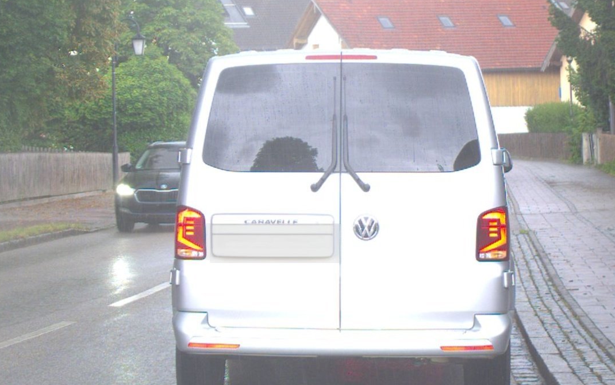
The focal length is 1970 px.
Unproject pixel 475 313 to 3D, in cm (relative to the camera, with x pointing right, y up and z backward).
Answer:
(86, -62, -1014)

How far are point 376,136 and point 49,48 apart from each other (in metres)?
28.3

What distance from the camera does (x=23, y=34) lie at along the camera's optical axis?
37.3m

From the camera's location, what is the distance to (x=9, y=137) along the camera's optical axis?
40.0 m

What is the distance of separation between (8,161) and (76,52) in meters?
5.23

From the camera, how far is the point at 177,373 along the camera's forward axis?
10057 millimetres

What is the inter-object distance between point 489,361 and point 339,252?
0.93m

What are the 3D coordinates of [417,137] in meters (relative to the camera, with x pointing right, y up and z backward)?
(0.57, 0.28, -10.16)

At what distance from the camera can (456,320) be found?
33.2 feet

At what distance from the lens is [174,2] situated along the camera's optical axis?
77.0m

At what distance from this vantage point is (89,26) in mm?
43964

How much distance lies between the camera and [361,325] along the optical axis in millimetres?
10133

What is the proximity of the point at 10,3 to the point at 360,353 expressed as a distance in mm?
28642

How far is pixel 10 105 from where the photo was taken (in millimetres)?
39116

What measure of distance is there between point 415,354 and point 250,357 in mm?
845

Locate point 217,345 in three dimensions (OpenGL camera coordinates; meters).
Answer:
(-0.46, -0.79, -10.17)

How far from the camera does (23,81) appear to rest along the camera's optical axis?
38681 millimetres

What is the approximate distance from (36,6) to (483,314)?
29076 millimetres
